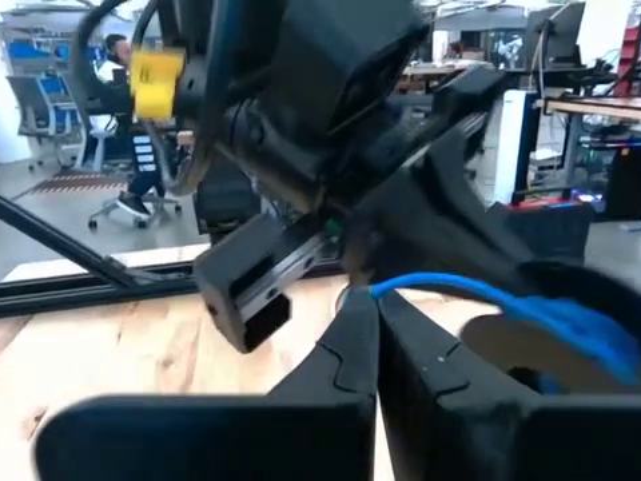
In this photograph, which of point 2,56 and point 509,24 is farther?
point 2,56

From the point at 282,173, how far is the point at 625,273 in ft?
8.263

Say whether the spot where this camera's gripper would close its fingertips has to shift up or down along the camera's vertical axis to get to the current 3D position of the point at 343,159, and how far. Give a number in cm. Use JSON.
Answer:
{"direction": "up", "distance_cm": 5.2}

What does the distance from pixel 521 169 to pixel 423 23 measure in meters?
2.427

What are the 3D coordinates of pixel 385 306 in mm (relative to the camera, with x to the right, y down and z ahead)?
(14, 14, 91)

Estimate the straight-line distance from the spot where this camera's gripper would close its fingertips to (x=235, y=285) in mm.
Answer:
65

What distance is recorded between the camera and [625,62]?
126.14 inches

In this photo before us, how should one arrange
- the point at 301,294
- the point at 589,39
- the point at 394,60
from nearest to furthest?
the point at 394,60
the point at 301,294
the point at 589,39

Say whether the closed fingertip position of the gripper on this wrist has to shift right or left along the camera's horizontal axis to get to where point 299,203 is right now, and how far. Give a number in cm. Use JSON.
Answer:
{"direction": "left", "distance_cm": 2.3}

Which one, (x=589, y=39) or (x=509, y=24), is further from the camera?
(x=509, y=24)

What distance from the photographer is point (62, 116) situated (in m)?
4.891

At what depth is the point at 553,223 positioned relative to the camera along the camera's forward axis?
2039 millimetres

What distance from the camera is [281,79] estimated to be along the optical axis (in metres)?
0.175

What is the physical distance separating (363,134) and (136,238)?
3068mm

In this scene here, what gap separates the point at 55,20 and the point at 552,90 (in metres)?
5.051

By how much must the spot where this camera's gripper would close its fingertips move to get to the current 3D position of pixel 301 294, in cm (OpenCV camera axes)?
(-4.0, 5.6, 48.0)

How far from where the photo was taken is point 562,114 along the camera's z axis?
3355 mm

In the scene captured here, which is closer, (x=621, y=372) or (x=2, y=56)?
(x=621, y=372)

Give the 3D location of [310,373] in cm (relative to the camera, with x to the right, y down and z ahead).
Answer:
(-0.1, 2.0, 6.4)

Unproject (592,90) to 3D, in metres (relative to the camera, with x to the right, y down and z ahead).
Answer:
(2.138, -1.181, 3.272)

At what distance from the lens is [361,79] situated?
6.26 inches

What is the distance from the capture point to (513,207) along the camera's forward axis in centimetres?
200.8

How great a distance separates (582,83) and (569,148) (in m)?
0.567

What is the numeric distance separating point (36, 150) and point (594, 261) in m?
5.532

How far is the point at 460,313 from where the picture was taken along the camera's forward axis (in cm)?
52.1

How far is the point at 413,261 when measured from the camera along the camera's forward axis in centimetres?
17.9

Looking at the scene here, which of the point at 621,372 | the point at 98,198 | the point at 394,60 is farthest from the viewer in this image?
the point at 98,198
